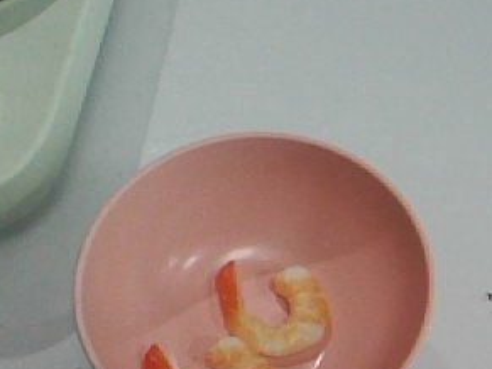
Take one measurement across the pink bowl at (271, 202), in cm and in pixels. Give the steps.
Real size ≈ 13.1 cm
Edges: (76, 292), (431, 292)
Apparent size = 431 − 76 = 355 px
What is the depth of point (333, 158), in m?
0.339
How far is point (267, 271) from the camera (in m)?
0.364
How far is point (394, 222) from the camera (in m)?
0.332
